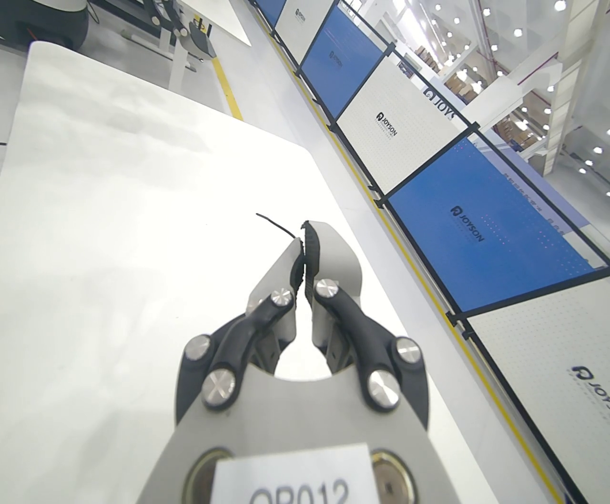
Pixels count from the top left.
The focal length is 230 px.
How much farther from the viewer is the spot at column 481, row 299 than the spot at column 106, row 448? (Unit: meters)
1.71 m farther.
